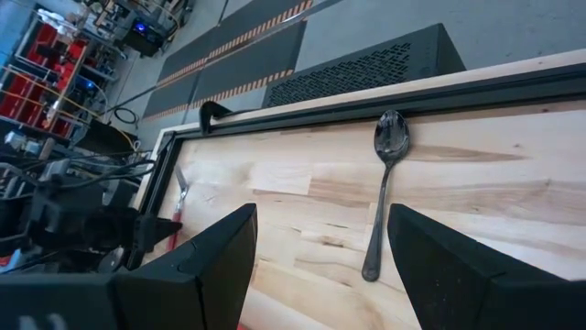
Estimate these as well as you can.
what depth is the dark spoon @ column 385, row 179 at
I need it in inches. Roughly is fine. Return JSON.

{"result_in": 12}

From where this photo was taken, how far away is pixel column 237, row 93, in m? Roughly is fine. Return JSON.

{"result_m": 2.43}

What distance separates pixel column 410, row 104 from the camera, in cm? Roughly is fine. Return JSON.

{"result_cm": 30}

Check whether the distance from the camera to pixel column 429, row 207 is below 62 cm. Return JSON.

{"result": true}

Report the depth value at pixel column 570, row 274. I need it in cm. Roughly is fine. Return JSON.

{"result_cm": 19}

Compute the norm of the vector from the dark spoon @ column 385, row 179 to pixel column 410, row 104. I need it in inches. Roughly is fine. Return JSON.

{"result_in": 3}

